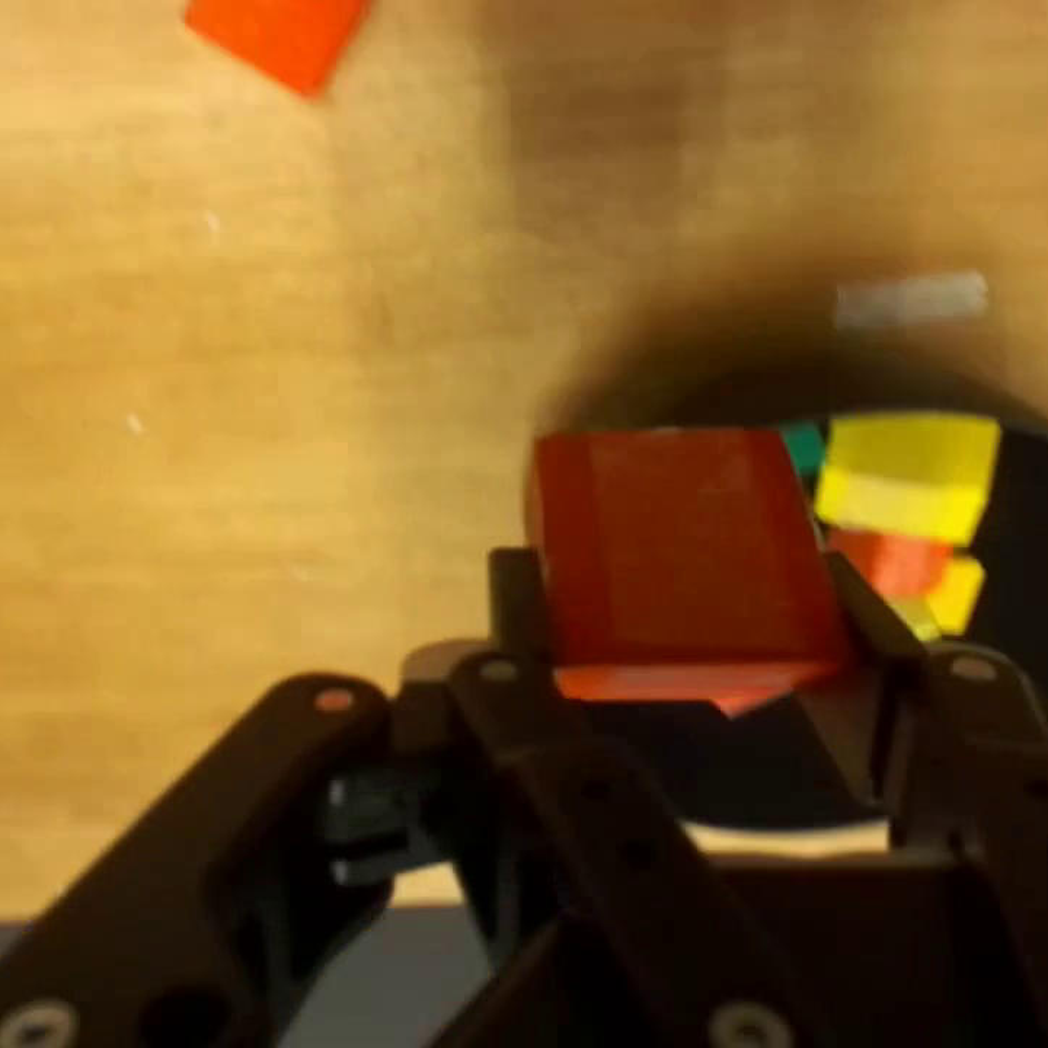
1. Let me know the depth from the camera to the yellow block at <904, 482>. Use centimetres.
27.1 centimetres
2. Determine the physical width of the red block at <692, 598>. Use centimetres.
4.0 centimetres
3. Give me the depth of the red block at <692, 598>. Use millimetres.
149 millimetres
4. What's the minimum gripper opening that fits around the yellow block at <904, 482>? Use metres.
0.040 metres
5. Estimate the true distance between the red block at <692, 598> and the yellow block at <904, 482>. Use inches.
5.7 inches
